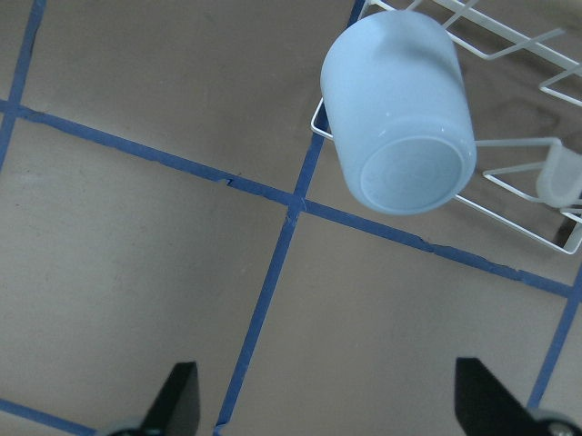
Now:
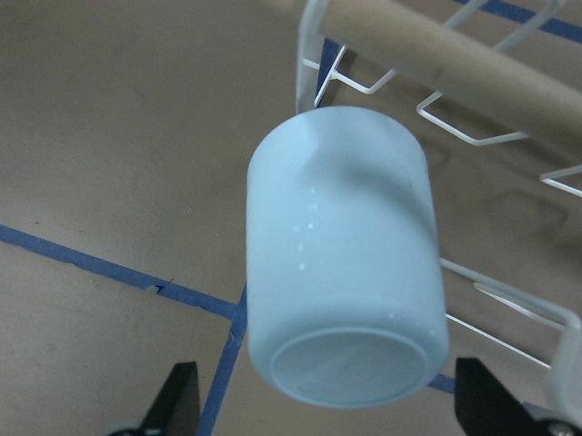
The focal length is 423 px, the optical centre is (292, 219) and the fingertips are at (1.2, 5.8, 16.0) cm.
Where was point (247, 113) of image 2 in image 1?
[300, 34]
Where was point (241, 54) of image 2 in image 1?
out of view
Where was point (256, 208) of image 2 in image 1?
[340, 82]
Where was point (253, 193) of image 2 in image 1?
[332, 76]
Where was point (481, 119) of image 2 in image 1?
[492, 37]
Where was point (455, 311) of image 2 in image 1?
[468, 195]
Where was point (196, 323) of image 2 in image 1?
[260, 209]
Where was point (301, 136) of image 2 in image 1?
[372, 30]
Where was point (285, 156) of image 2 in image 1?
[360, 44]
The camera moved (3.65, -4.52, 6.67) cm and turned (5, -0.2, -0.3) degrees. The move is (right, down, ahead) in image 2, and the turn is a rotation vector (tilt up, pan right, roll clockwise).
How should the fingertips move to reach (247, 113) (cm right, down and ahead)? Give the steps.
Same point in image 1: (300, 34)
Lens distortion: small
Corrected for the turn = (300, 34) rotated by (-5, 0.2, 0.3) degrees = (302, 76)
Disparity in x = 302 - 247 = 55 px
Pixels from centre = 302 - 292 = 10 px
Depth = (focal length · move right - pixels from centre · move ahead) / disparity = (423 · 3.65 - 10 · 6.67) / 55 = (1543.95 - 66.7) / 55 = 1477.25 / 55 = 26.9 cm
Right of the camera = (x - centre x) · depth / focal length = (247 - 292) · 26.9 / 423 = -2.9 cm
Down from the camera = (y - centre y) · depth / focal length = (113 - 219) · 26.9 / 423 = -6.7 cm
Offset = (right, down, depth) - fingertips = (-2.9, -6.7, 26.9) - (1.2, 5.8, 16.0) = (-4.1, -12.5, 10.9) cm
Would the fingertips close on that exact spot? no
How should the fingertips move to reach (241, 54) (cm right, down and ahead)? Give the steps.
Same point in image 1: out of view, so can't triangulate
Depth by eye ≈ 26.8 cm
Right of the camera = (x - centre x) · depth / focal length = (241 - 292) · 26.8 / 423 = -3.2 cm
Down from the camera = (y - centre y) · depth / focal length = (54 - 219) · 26.8 / 423 = -10.5 cm
Offset = (right, down, depth) - fingertips = (-3.2, -10.5, 26.8) - (1.2, 5.8, 16.0) = (-4.4, -16.3, 10.8) cm
Would the fingertips close on that exact spot? no
